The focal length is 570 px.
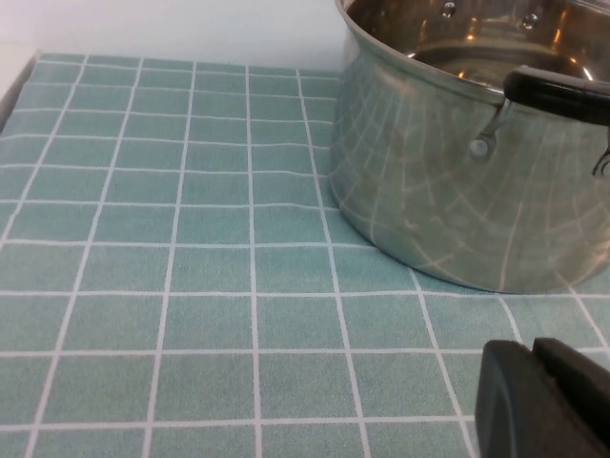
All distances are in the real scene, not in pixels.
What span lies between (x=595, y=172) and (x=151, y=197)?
27.6 cm

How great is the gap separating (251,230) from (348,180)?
0.239ft

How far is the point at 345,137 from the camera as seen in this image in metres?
0.362

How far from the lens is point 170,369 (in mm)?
294

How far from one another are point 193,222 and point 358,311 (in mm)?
129

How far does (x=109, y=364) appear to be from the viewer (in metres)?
0.294

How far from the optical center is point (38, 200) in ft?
1.285

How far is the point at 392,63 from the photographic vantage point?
0.294 meters

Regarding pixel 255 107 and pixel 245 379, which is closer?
pixel 245 379

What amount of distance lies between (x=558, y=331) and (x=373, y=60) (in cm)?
18.8

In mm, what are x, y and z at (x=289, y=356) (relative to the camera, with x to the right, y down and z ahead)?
(-7, 64, 306)

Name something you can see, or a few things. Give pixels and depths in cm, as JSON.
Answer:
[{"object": "pot", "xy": [448, 181], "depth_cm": 30.7}]

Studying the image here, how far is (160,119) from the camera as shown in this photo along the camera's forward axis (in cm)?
48.7

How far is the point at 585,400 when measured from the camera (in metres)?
0.089

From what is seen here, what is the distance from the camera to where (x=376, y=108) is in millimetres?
319

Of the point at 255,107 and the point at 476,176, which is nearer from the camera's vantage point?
the point at 476,176

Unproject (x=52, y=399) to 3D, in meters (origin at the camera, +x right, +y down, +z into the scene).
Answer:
(-0.118, 0.078, 0.276)

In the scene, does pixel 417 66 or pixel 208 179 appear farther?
pixel 208 179
